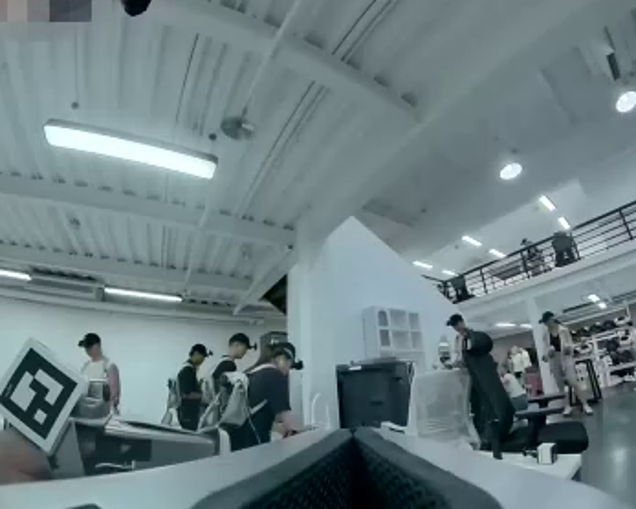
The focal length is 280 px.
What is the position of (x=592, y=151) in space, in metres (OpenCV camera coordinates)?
(5.870, -2.564, 4.321)

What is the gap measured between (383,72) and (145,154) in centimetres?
156.2

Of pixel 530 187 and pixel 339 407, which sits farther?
pixel 530 187

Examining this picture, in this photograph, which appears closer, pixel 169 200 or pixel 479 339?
pixel 479 339

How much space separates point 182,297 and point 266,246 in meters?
1.842

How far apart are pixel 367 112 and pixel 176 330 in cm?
437.5

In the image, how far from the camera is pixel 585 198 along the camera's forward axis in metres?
4.867

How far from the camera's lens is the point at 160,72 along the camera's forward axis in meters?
1.508

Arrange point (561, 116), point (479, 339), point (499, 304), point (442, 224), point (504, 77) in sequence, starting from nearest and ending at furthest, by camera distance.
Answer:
point (504, 77)
point (479, 339)
point (561, 116)
point (499, 304)
point (442, 224)

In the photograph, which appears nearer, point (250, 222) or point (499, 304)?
point (250, 222)

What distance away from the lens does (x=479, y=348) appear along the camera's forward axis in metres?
1.481

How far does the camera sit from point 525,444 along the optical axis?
94.0 cm

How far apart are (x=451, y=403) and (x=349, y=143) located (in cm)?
199.8

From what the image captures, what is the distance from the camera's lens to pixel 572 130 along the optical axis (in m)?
4.458

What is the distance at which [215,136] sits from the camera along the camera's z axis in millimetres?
2015

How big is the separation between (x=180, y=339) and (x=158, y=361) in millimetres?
512

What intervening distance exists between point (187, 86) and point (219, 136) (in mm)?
442

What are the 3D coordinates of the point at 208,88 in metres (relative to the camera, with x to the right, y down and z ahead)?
(-0.712, -1.067, 1.659)

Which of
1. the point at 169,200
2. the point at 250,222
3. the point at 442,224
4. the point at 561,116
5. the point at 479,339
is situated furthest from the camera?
the point at 442,224

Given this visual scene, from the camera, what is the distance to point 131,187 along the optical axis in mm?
2440

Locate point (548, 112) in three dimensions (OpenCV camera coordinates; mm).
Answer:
(4447, -3048, 4248)

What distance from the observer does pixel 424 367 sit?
147.60 inches

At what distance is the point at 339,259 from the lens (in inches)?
160.50
